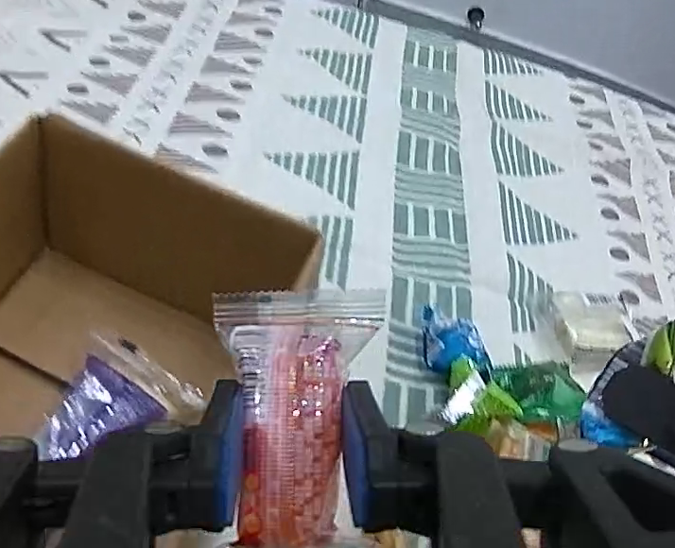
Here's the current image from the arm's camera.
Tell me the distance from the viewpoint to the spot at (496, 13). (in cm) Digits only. 166.5
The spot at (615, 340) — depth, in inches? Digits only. 17.5
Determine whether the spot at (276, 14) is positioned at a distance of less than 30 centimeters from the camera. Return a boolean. false
